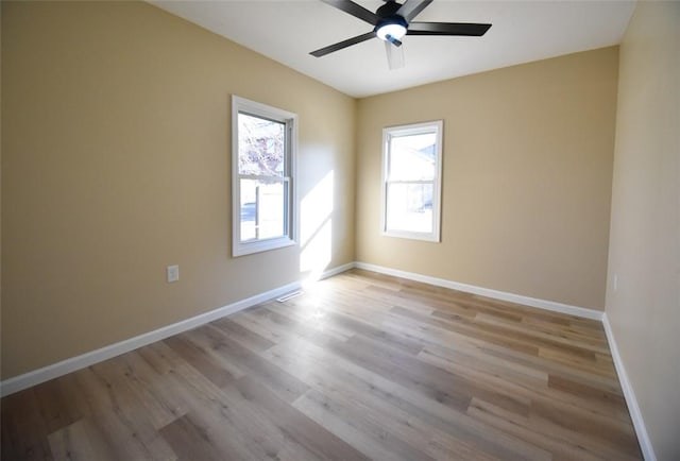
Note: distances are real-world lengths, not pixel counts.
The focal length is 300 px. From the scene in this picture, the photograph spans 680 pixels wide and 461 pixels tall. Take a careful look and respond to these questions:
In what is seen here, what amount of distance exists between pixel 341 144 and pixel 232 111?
1790mm

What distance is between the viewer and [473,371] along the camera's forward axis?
2.07m

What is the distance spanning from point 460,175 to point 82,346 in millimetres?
3879

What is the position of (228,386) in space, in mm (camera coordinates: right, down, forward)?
(-694, 973, 1894)

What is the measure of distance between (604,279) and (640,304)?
144 centimetres

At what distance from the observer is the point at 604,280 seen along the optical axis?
9.53ft

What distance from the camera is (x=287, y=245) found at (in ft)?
11.7

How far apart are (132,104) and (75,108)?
0.34 meters

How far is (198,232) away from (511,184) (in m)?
3.24

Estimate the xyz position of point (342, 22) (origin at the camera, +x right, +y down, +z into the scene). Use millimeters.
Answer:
(22, -1692, 2469)

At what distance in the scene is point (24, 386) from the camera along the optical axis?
6.05 feet

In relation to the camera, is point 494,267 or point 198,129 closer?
point 198,129

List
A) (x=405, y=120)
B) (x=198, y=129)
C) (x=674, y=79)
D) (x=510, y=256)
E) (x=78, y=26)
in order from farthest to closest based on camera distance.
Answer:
1. (x=405, y=120)
2. (x=510, y=256)
3. (x=198, y=129)
4. (x=78, y=26)
5. (x=674, y=79)

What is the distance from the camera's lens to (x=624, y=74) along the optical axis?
2.54m

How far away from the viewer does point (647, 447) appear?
4.56ft

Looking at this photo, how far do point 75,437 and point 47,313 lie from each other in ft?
2.80

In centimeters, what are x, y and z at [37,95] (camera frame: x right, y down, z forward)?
(-180, -81, 181)

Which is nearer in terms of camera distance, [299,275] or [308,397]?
[308,397]

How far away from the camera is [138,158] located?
226 centimetres

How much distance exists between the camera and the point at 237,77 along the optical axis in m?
2.88

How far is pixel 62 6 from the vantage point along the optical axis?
1.87m

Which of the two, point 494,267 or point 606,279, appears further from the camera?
point 494,267

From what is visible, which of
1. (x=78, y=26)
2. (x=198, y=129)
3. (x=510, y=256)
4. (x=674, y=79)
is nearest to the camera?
(x=674, y=79)
